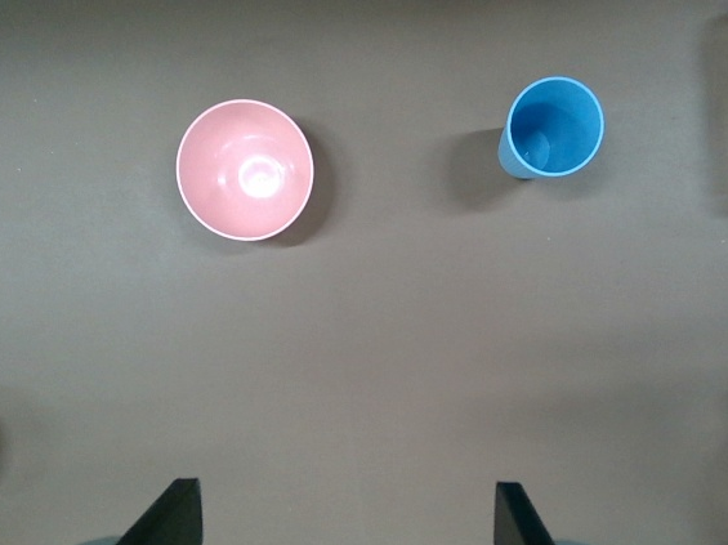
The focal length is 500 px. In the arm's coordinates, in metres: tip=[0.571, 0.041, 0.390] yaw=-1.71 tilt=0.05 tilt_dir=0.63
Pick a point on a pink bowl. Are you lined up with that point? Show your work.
Pink bowl: pixel (244, 157)
Going straight down, the gripper lands at: (384, 336)
Error right in the image: about -0.145 m
Error up in the image: about 0.193 m
Image right, in the arm's axes = (cos(yaw), sin(yaw)) = (cos(-1.71), sin(-1.71)) = (-0.139, -0.990)
Image up, in the arm's axes = (-sin(yaw), cos(yaw)) = (0.990, -0.139)
Move = error right * image right + error up * image up = -0.145 * (-0.139, -0.990) + 0.193 * (0.990, -0.139) = (0.211, 0.117) m
New position = tip + move = (0.571, 0.041) + (0.211, 0.117) = (0.782, 0.158) m
Distance to move = sqrt(0.211^2 + 0.117^2) = 0.241 m
Lined up (within 0.02 m)? 0.241 >= 0.02, so no
